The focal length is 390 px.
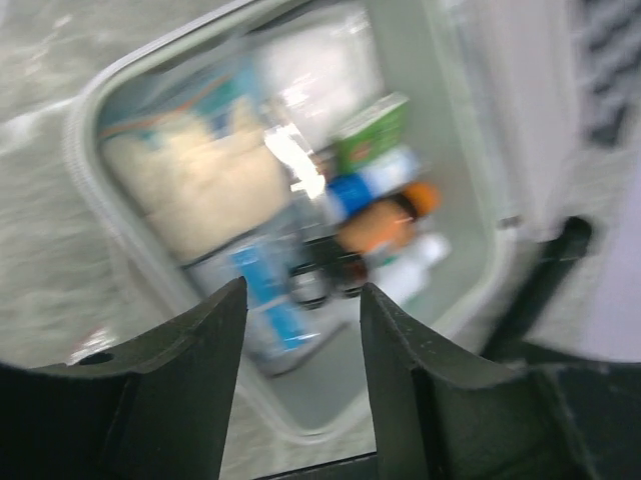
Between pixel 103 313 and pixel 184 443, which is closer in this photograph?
pixel 184 443

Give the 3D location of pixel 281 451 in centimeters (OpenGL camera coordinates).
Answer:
(-3.4, -19.1, -35.5)

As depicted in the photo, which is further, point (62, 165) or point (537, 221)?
point (537, 221)

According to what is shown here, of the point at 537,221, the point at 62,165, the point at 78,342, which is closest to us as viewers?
the point at 62,165

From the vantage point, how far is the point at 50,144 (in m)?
0.220

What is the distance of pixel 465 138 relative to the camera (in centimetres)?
27.7

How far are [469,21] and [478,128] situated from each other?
0.228 feet

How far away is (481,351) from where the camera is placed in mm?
472

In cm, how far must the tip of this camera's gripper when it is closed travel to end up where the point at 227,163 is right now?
12.0

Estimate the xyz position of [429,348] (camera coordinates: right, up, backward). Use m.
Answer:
(0.024, -0.023, -0.084)

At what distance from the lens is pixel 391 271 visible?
0.311 m

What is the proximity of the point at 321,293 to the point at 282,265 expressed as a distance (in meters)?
0.038

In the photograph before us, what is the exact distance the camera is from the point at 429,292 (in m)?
0.347

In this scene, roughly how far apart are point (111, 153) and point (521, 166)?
0.887 feet

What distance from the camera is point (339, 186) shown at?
28.3 cm

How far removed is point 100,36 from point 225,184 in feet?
0.352

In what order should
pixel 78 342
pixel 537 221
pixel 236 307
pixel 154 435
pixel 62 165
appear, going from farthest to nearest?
pixel 537 221 > pixel 78 342 > pixel 62 165 > pixel 236 307 > pixel 154 435

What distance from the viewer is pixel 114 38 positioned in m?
0.223

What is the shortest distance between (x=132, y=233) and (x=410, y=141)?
219 mm

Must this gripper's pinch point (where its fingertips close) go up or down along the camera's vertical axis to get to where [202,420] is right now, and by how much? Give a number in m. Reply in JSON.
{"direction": "down", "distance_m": 0.025}

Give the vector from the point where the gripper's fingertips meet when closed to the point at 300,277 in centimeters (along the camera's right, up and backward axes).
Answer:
(-0.7, -0.7, -12.7)

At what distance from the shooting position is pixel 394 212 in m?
0.299

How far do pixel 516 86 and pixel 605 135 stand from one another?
303mm

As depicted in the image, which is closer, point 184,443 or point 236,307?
point 184,443

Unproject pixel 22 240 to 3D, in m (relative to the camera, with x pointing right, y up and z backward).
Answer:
(-0.171, 0.001, -0.223)

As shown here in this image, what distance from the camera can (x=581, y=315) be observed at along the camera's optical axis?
594 millimetres

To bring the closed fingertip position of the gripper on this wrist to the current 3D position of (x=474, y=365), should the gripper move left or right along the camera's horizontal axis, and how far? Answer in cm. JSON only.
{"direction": "right", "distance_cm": 3.5}
